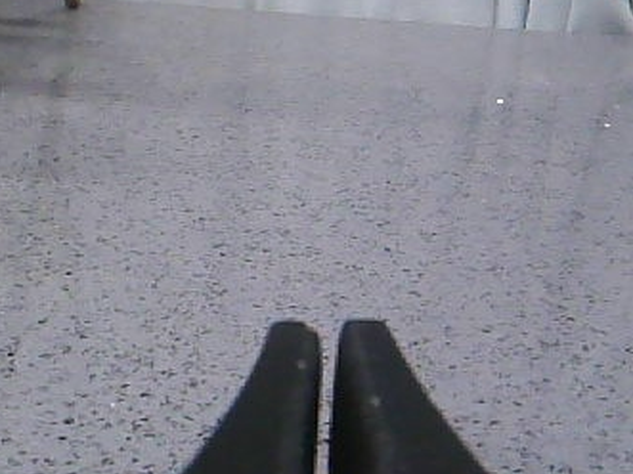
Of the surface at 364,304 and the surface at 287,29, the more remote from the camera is the surface at 287,29.
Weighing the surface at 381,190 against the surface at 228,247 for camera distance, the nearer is the surface at 228,247.
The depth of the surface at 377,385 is 9.7 cm.
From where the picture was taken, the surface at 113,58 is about 61.2 cm away.
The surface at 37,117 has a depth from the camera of 50.5 cm.
